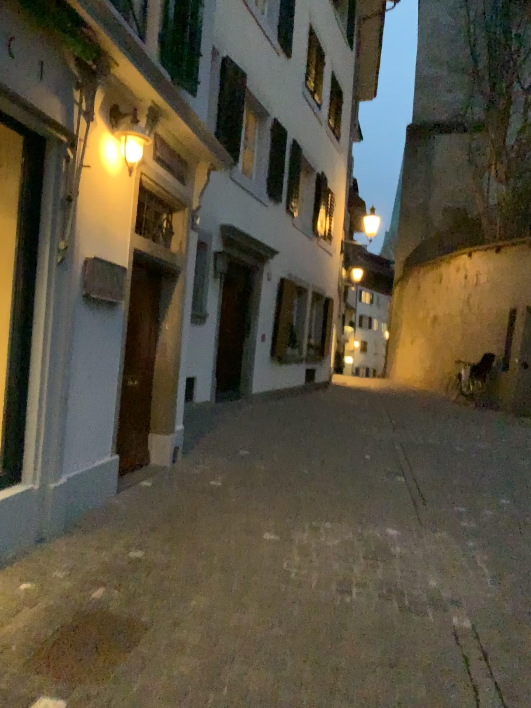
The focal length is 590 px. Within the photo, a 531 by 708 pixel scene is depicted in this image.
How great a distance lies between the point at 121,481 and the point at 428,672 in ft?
9.62

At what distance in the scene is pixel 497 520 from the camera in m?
4.62

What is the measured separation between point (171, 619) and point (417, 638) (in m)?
1.14

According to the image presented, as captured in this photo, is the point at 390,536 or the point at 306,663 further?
the point at 390,536

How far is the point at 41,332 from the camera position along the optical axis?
3475mm

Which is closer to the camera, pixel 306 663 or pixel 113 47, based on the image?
pixel 306 663

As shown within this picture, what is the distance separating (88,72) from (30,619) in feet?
9.73

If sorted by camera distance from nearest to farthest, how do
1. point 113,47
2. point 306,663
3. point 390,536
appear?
point 306,663 → point 113,47 → point 390,536

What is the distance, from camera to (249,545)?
12.2 ft

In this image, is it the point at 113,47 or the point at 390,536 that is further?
the point at 390,536

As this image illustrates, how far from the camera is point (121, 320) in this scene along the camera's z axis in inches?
174

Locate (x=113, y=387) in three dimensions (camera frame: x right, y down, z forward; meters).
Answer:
(-1.14, 0.31, 4.47)

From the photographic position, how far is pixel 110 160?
157 inches

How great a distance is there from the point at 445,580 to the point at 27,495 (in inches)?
97.4

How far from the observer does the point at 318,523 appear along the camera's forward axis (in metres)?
4.28

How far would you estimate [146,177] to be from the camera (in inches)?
176

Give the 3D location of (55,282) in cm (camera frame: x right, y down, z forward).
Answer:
(-125, -38, 353)

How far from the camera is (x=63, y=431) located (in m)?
3.71

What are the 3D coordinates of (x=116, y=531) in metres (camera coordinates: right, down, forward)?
(-0.93, 1.16, 3.70)

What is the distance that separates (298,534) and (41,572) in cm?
168

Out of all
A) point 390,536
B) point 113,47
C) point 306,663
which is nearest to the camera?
point 306,663

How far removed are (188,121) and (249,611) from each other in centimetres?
370

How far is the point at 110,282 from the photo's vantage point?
413cm
